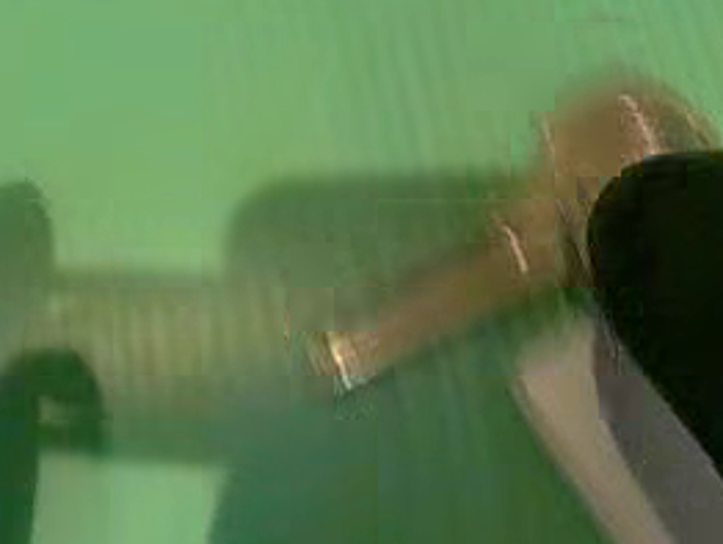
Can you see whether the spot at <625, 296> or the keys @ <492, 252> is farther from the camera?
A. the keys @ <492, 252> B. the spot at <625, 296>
A.
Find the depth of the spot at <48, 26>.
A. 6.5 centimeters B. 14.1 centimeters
B.
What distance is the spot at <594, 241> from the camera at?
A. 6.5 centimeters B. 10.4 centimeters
B.
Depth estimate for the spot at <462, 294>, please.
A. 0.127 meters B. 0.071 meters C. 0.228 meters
A.
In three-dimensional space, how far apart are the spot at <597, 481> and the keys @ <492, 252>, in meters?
0.026 meters
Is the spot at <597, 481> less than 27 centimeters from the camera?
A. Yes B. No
A.
